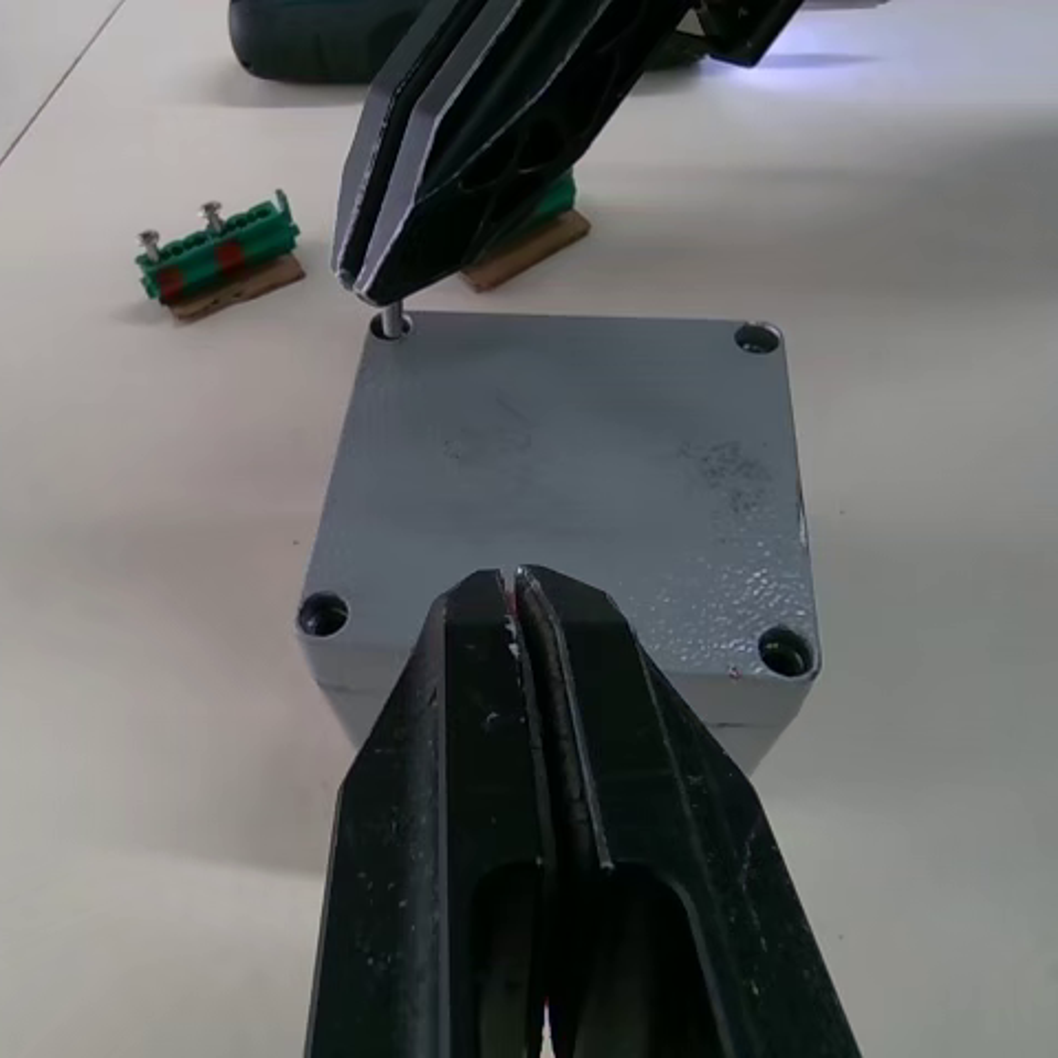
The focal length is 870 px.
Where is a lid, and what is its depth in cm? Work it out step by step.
Pixel: (569, 472)
Opposite edges: (322, 517), (810, 550)
Span in pixels = √((810 - 322)² + (550 - 517)²) = 489 px
True span ≈ 7.3 cm
Depth = focal length × true span / span in pixels = 870 × 7.3 / 489 = 13.0 cm
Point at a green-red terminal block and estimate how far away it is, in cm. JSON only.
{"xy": [221, 250], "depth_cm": 25.9}
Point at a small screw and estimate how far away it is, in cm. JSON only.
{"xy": [389, 322], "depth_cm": 15.4}
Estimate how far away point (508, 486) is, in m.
0.136
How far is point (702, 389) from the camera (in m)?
0.149
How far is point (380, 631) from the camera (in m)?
0.123
